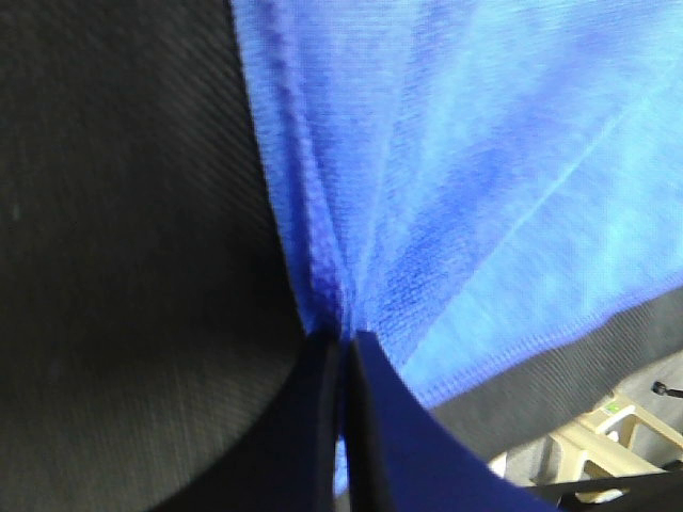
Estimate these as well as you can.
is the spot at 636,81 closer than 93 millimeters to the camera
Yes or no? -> no
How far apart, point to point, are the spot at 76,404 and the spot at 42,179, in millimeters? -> That's roughly 46 millimeters.
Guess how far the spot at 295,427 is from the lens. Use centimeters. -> 7.9 centimeters.
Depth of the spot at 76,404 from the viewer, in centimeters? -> Estimated at 10.5 centimeters.
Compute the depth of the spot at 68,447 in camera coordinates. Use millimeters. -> Somewhere near 106 millimeters.
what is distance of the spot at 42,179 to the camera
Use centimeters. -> 8.9 centimeters or so.
